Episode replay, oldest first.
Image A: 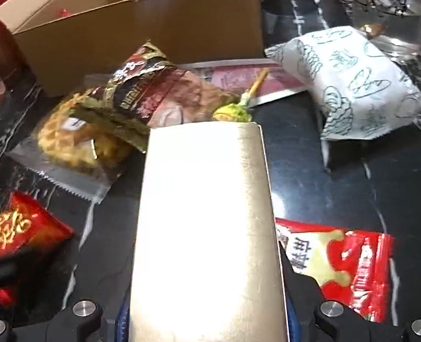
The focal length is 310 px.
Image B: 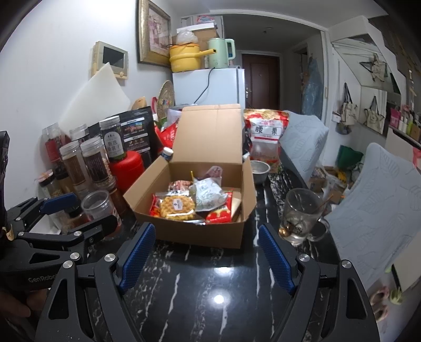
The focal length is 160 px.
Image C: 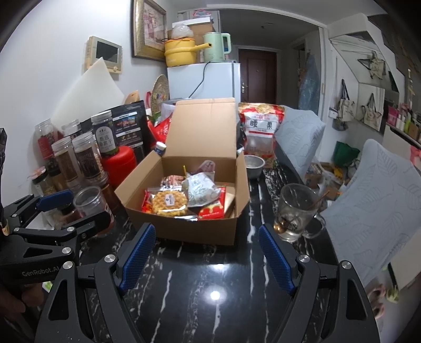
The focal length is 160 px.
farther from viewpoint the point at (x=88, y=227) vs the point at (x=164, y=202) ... the point at (x=164, y=202)
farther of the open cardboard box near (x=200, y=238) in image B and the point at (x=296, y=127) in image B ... the point at (x=296, y=127) in image B
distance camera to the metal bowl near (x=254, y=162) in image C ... 55.8 centimetres
